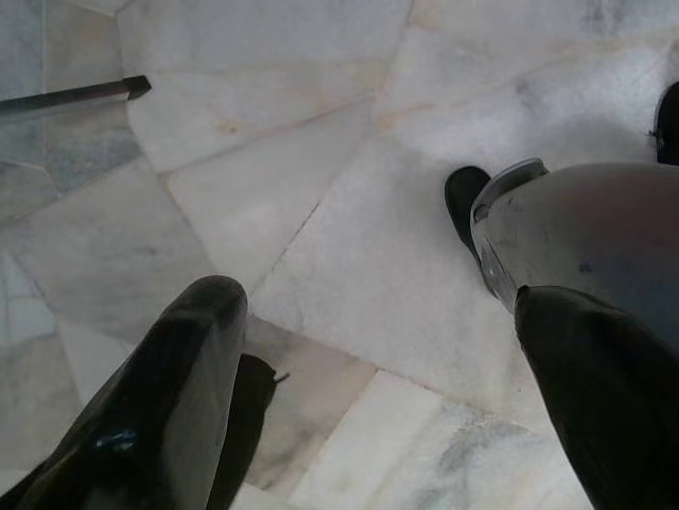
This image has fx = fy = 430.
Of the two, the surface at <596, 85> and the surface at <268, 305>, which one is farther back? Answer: the surface at <268, 305>
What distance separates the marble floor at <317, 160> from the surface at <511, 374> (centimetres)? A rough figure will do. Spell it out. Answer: forty-two centimetres
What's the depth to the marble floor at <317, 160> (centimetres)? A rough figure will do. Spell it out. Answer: sixty-one centimetres
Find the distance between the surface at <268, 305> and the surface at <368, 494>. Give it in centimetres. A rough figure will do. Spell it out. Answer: thirty-six centimetres
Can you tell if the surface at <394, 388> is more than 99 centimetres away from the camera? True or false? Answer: false
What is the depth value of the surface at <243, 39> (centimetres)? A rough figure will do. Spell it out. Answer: sixty centimetres
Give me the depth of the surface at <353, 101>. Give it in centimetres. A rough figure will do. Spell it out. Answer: fifty-nine centimetres
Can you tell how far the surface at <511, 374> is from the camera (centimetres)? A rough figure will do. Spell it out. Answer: sixty-four centimetres
